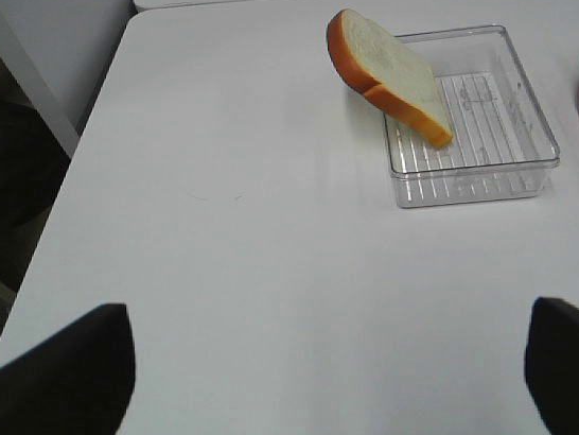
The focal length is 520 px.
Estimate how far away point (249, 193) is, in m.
0.47
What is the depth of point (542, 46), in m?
0.57
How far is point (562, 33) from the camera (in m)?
0.58
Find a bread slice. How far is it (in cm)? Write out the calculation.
Location: (388, 73)
Endpoints: (327, 29), (448, 117)
Span in the image = √((448 - 327)² + (117 - 29)²) = 150 px
Real span ≈ 13.8 cm
Distance from the camera = focal length × real span / span in the image = 520 × 13.8 / 150 = 47.8 cm
